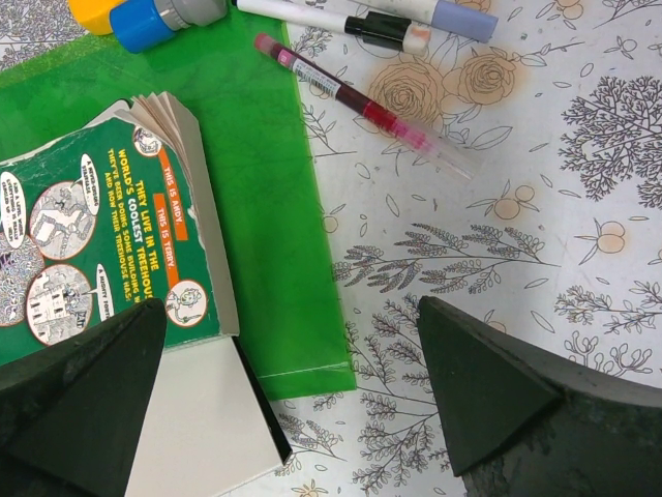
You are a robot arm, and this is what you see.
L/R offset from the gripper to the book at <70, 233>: 4.8 inches left
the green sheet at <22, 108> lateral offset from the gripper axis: 7.4 inches left
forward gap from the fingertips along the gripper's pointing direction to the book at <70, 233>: 3.3 inches
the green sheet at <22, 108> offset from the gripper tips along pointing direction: 7.6 inches
